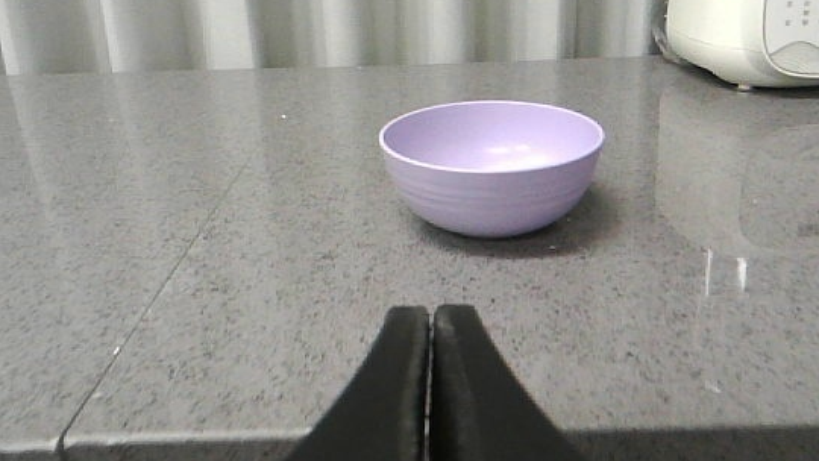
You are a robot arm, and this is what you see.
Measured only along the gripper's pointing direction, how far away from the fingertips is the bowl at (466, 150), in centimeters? About 37.7 cm.
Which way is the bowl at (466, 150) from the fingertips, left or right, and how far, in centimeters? Right by 2.6 cm.
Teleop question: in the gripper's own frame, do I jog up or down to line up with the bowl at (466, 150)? Down.
